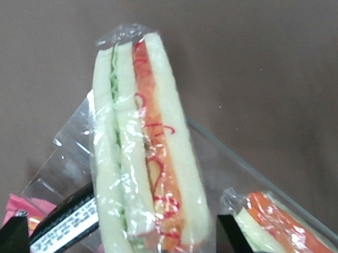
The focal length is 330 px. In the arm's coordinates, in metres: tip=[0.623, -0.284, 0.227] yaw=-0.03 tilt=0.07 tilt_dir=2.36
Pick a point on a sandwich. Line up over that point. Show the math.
Sandwich: at (139, 156)
Going straight down, the gripper lands at: (125, 219)
Gap right in the picture ≈ 0.007 m
Gap up in the picture ≈ 0.027 m
Picture right, in the arm's axes = (cos(yaw), sin(yaw)) = (cos(-0.03), sin(-0.03)) = (1.000, -0.030)
Picture up, in the arm's axes = (-sin(yaw), cos(yaw)) = (0.030, 1.000)
Move = gap right × picture right + gap up × picture up = 0.007 × (1.000, -0.030) + 0.027 × (0.030, 1.000) = (0.008, 0.027) m
Goal = tip + move = (0.623, -0.284) + (0.008, 0.027) = (0.631, -0.257) m
Distance to move = √(0.008² + 0.027²) = 0.028 m
Already lined up (within 0.02 m)? 0.028 ≥ 0.02, so no
